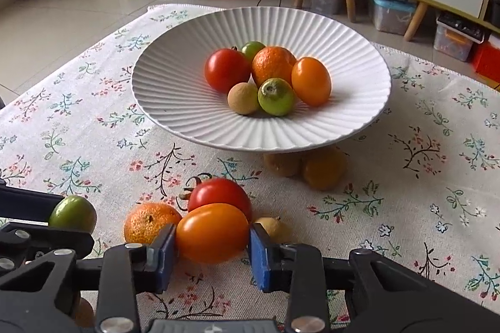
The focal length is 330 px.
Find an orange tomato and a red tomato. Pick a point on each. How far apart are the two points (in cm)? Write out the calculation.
Orange tomato: pixel (210, 234), depth: about 13.0 cm
Red tomato: pixel (227, 67), depth: about 25.4 cm
Offset in the image plane: about 10.4 cm
Depth offset = 25.4 - 13.0 = 12.4 cm
Total distance = sqrt(offset in the image plane^2 + depth offset^2) = sqrt(10.4^2 + 12.4^2) = 16.2 cm
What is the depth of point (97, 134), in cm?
27.1
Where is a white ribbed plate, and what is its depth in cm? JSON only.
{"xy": [172, 91], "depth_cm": 25.4}
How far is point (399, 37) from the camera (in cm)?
97.1
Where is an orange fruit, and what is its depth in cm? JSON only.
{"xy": [310, 75], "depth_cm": 22.5}
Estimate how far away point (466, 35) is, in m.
0.76
